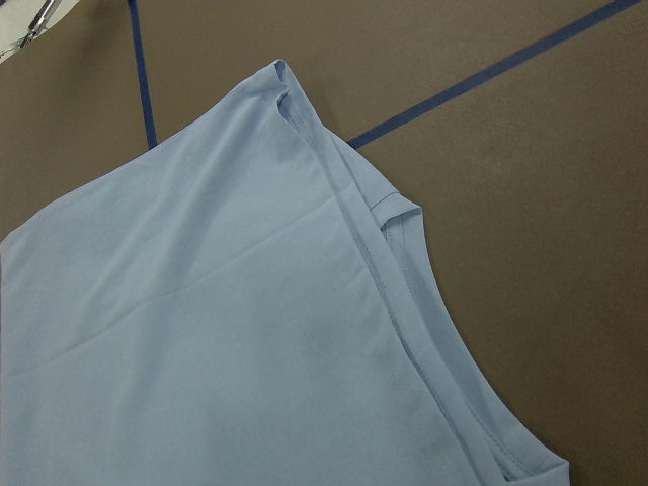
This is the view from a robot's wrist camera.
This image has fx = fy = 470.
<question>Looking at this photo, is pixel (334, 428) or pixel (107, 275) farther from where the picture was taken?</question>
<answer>pixel (107, 275)</answer>
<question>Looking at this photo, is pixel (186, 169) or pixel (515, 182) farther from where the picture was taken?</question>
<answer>pixel (186, 169)</answer>
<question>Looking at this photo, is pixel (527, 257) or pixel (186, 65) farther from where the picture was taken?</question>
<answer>pixel (186, 65)</answer>
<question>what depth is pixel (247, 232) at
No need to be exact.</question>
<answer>35 cm</answer>
